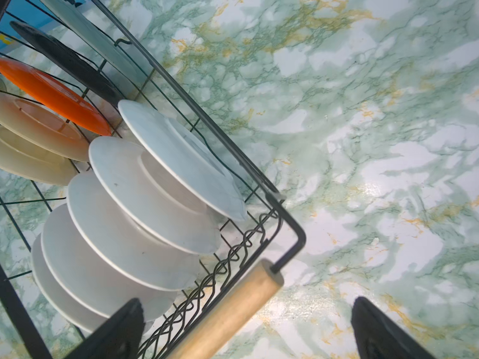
If the gripper is at the image centre, which way, left or right, must it move in the image to get away from the orange plate at column 48, row 91? -> right
With pixel x increasing to the right, is the image centre's x minus the orange plate at column 48, row 91's x-coordinate positive or negative? -> positive
